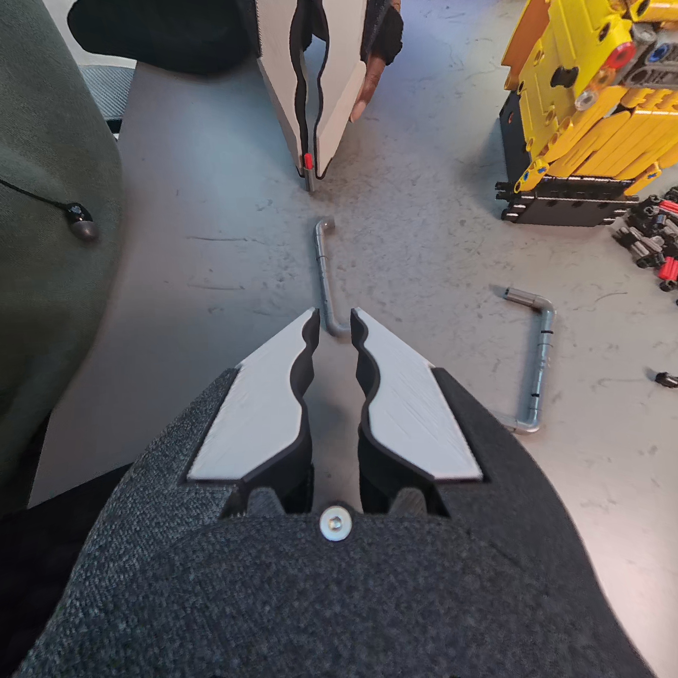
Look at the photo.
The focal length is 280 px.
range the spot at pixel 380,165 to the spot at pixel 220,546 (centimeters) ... 24
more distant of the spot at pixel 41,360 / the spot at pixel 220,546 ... spot at pixel 41,360
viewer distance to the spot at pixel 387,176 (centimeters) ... 21
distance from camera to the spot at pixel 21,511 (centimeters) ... 14
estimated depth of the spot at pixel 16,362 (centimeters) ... 15
